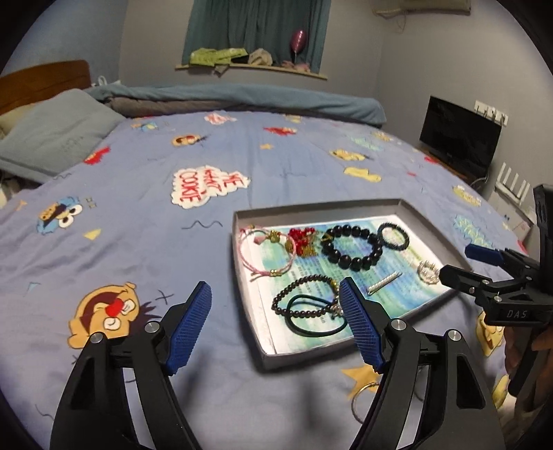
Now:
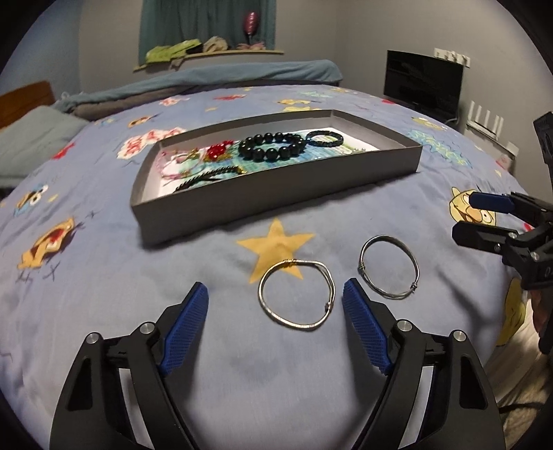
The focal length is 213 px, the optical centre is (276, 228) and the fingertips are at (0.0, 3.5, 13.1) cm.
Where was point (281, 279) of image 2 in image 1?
[367, 395]
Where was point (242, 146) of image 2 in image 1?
[324, 239]
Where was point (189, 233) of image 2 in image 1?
[303, 362]
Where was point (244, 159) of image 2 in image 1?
[329, 259]
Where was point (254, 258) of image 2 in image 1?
[353, 384]
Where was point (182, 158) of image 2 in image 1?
[260, 236]
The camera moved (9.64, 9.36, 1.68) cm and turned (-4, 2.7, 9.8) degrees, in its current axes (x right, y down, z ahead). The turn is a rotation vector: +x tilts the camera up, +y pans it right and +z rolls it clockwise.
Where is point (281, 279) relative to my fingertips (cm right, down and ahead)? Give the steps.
Same point in image 1: (367, 395)
Lens distortion: too large to triangulate
Depth by eye ~ 12.9 cm
Right of the camera = (x - centre x) * depth / focal length = (281 - 276) * 12.9 / 213 = 0.3 cm
Down from the camera = (y - centre y) * depth / focal length = (279 - 228) * 12.9 / 213 = 3.1 cm
From the fingertips = (right, down, depth) - fingertips = (0.3, 3.1, 12.9) - (0.0, 3.5, 13.1) = (0.3, -0.4, -0.2) cm
If I closed now, would that point be between the fingertips? yes
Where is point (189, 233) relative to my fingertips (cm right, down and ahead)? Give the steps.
Same point in image 1: (303, 362)
Lens distortion: too large to triangulate
Depth by eye ~ 14.7 cm
Right of the camera ~ -6.4 cm
Down from the camera ~ 0.3 cm
From the fingertips = (right, down, depth) - fingertips = (-6.4, 0.3, 14.7) - (0.0, 3.5, 13.1) = (-6.4, -3.2, 1.6) cm
If I closed now, would that point be between the fingertips? no
